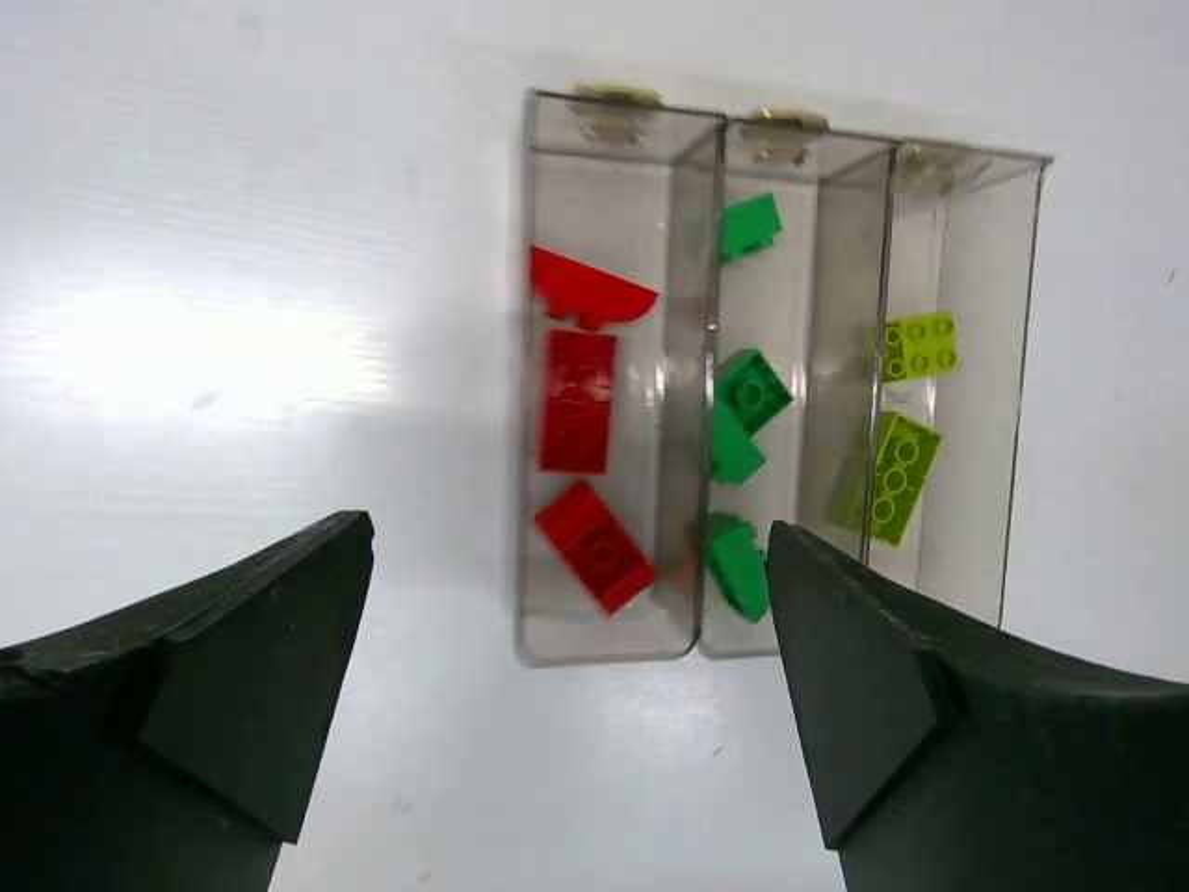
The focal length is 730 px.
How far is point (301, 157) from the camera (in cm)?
31.0
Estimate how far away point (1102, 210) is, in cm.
40.9
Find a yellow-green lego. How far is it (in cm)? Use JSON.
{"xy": [911, 445], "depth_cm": 36.9}
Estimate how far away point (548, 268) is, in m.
0.30
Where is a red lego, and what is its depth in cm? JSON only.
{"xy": [576, 521], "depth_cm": 33.2}
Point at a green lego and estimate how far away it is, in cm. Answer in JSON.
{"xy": [753, 227], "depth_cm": 32.6}
